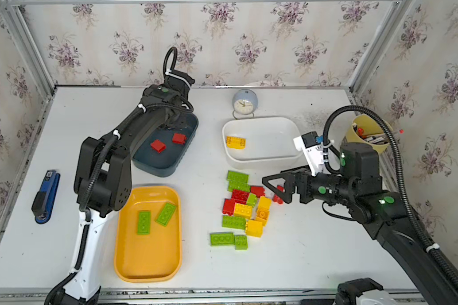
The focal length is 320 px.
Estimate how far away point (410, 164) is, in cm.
100.8
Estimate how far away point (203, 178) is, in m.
0.999
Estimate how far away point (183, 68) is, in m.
1.230
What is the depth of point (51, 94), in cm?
124.4
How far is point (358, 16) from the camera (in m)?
1.082
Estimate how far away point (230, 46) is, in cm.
117.7
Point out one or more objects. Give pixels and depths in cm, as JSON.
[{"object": "yellow lego brick pile", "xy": [254, 228], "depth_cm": 86.5}, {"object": "small green lego brick", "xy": [242, 241], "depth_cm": 85.1}, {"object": "yellow plastic tray", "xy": [149, 221], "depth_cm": 91.0}, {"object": "yellow pen cup", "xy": [365, 128], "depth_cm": 96.0}, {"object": "blue stapler", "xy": [42, 206], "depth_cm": 89.2}, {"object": "white plastic bin", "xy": [256, 143], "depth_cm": 109.0}]
